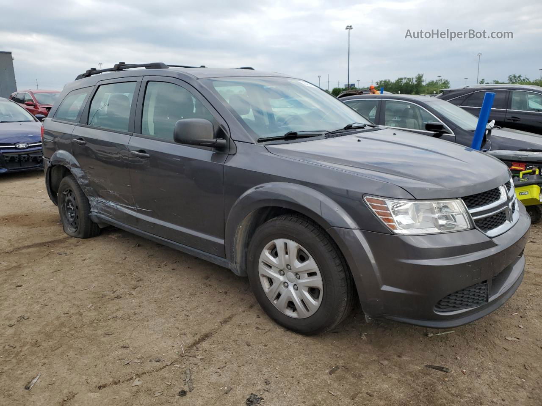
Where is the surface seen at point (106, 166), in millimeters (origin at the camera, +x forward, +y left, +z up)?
(4211, 1563, 343)

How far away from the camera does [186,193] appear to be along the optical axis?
344cm

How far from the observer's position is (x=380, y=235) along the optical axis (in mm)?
2414

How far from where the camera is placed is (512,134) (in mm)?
6207

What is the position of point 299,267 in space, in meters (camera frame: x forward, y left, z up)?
(2.77, -0.18, -0.40)

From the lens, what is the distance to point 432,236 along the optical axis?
2.37 meters

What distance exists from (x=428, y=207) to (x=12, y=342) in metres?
2.77

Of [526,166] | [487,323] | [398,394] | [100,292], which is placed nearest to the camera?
[398,394]

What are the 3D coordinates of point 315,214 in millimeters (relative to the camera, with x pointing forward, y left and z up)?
(2615, -260, -66)

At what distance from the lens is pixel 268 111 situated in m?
3.44

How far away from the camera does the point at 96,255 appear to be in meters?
4.52

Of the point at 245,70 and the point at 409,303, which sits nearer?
the point at 409,303

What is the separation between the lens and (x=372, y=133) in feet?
11.8

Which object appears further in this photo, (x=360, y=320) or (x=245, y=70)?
(x=245, y=70)

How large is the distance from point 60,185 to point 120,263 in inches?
56.5

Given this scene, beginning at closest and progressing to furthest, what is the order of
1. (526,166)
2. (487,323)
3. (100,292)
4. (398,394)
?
(398,394), (487,323), (100,292), (526,166)

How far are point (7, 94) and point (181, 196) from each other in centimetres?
2683

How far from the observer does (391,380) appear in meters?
2.50

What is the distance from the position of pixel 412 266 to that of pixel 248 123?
156 centimetres

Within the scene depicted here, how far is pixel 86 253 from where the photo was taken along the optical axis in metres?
4.59

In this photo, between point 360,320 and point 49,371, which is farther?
point 360,320

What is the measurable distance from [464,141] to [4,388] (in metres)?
5.72

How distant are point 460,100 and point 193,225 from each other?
7.28 m
